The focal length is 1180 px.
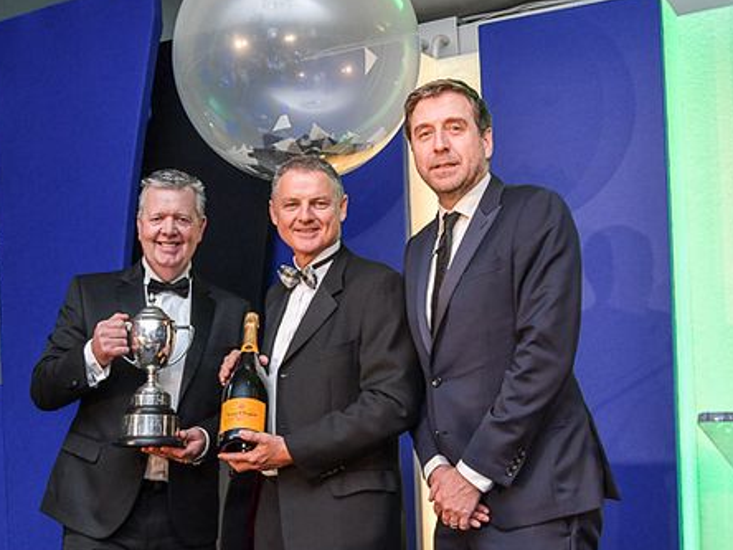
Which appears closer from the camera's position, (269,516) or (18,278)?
(269,516)

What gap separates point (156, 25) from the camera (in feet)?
13.7

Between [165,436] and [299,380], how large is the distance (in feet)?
1.11

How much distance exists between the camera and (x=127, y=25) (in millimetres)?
4228

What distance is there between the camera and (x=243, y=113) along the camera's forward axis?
2995 millimetres

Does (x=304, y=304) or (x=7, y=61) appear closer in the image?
(x=304, y=304)

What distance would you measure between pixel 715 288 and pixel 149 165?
204cm

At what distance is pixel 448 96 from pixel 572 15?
149cm

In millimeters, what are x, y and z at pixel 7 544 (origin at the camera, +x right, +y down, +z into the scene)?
(-1428, 1071, 4612)

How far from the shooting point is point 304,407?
106 inches

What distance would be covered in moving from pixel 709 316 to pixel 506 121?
3.00 feet

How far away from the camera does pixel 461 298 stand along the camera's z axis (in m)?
2.49

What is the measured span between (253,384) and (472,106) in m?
0.80

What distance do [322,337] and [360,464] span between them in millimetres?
301

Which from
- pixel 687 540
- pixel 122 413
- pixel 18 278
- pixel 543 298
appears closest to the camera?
pixel 543 298

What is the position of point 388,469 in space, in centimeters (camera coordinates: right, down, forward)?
(5, 44, 268)

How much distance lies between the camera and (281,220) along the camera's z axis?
9.04 feet

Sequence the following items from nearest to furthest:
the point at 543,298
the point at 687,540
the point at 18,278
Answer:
the point at 543,298 → the point at 687,540 → the point at 18,278

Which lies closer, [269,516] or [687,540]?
[269,516]

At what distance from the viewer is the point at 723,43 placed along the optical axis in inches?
153

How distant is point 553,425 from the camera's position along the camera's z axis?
7.96ft

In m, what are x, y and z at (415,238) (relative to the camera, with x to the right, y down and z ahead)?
(0.11, -0.08, 2.70)

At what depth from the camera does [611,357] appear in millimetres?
3747
